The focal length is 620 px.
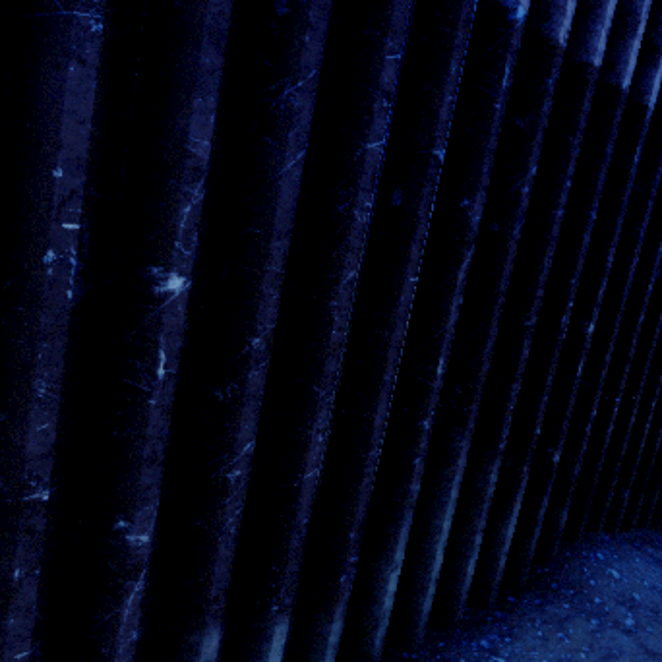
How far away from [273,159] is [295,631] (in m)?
3.18

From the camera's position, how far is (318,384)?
12.4 feet

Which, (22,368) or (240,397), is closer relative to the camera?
(22,368)

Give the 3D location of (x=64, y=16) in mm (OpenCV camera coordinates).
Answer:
(-970, -1181, 2610)

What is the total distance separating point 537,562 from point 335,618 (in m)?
2.90

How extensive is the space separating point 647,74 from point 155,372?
4786 mm

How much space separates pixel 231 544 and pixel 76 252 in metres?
1.84

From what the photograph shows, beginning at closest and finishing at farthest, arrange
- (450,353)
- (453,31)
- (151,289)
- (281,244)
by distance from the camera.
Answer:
1. (151,289)
2. (281,244)
3. (453,31)
4. (450,353)

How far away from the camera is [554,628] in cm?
544

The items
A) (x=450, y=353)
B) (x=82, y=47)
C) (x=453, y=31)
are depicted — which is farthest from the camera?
(x=450, y=353)

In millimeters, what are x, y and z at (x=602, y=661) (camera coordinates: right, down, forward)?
(2410, 2931, 5035)

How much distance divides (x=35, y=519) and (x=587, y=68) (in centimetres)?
462

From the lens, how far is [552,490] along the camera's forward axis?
20.1ft

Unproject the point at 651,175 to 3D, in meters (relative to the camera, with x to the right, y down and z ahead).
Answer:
(3.08, -1.49, 5.56)

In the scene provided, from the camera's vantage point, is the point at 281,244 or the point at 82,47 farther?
the point at 281,244

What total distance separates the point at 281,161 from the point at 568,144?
8.50 ft

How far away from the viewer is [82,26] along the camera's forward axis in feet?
8.63

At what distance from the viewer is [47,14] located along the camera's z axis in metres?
2.62

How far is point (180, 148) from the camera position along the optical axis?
9.75 feet

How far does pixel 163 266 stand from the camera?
10.0 ft

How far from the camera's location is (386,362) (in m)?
4.05

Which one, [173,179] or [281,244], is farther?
[281,244]

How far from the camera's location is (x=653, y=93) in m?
5.17
